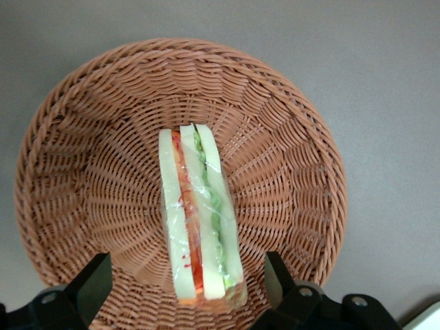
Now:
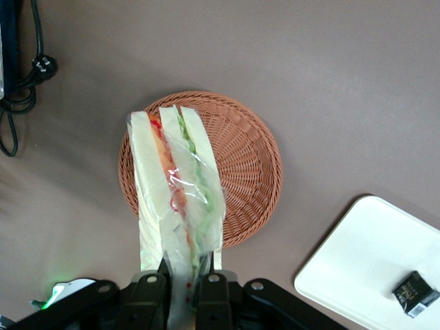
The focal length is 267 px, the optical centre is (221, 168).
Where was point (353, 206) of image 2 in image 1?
[430, 314]
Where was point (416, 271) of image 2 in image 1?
out of view
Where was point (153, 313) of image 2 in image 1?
on the gripper
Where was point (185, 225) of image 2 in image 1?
moved
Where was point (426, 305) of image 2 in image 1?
out of view
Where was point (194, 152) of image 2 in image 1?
moved
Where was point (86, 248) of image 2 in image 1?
out of view
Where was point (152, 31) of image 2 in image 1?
out of view
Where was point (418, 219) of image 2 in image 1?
out of view
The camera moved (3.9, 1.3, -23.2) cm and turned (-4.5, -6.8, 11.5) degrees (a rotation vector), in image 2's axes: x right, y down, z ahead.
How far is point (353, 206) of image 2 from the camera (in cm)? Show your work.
Match in image 1: (430, 314)
Lens distortion: small
Without the rotation = (430, 314) rotated by (4.5, 6.8, -11.5) degrees = (504, 252)
Parallax in x = 504 - 353 = 151 px
Pixels from centre = 504 - 221 = 283 px
Depth = (focal length × move right - pixels from centre × move ahead) / parallax = (267 × 3.9 - 283 × (-23.2)) / 151 = (1041.3 - (-6565.6)) / 151 = 7606.9 / 151 = 50.4 cm
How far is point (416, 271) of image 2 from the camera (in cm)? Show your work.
Match in image 1: out of view, so can't triangulate
Estimated depth ≈ 54.0 cm
